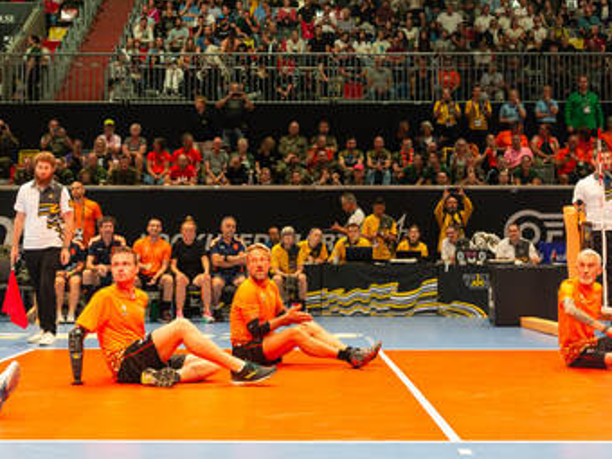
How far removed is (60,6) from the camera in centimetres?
2894

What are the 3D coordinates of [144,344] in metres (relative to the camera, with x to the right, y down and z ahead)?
(-1.43, 1.02, 10.20)

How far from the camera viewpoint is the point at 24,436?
747 centimetres

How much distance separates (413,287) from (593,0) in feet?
39.6

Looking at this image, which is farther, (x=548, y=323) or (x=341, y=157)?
(x=341, y=157)

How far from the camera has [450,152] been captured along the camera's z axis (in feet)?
70.2

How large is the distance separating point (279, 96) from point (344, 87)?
4.43 feet

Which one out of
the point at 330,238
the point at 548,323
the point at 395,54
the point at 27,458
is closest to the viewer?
the point at 27,458

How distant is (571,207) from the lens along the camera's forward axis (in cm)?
1391

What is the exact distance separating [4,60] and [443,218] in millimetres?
10033

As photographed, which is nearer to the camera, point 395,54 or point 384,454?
point 384,454

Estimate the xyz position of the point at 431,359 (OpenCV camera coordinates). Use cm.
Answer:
(138, 143, 1275)

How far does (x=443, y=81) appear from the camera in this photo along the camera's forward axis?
23403 millimetres

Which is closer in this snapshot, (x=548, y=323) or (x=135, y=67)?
(x=548, y=323)

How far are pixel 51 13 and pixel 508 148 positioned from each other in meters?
13.3

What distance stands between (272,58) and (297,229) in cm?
506

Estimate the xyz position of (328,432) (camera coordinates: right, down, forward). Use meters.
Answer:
(0.15, 1.36, 7.76)

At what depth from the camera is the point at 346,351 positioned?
11577 millimetres

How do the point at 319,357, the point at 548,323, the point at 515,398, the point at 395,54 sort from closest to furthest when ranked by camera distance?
the point at 515,398 < the point at 319,357 < the point at 548,323 < the point at 395,54

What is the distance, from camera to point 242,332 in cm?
1142

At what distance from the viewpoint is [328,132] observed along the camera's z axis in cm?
2298

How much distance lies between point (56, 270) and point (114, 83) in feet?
37.5

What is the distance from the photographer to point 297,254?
18412 mm
